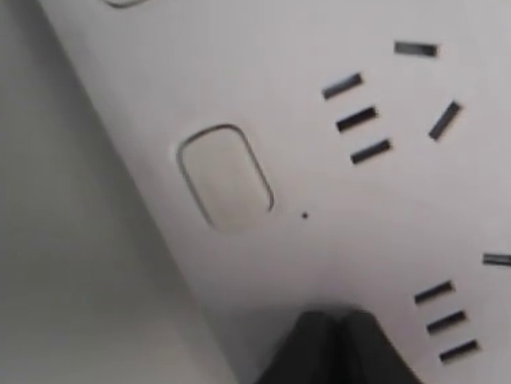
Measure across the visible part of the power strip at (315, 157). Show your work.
True span: about 6.8 cm
Edges: (165, 237), (509, 56)
Apparent span = sqrt((509 - 165)^2 + (237 - 56)^2) = 389 px
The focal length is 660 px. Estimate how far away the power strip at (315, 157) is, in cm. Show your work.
Distance = focal length * true span / apparent span = 660 * 6.8 / 389 = 11.5 cm
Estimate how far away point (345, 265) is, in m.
0.12
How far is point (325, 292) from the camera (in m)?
0.12
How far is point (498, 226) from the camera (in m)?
0.12
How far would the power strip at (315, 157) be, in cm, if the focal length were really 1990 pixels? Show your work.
Distance = focal length * true span / apparent span = 1990 * 6.8 / 389 = 34.8 cm
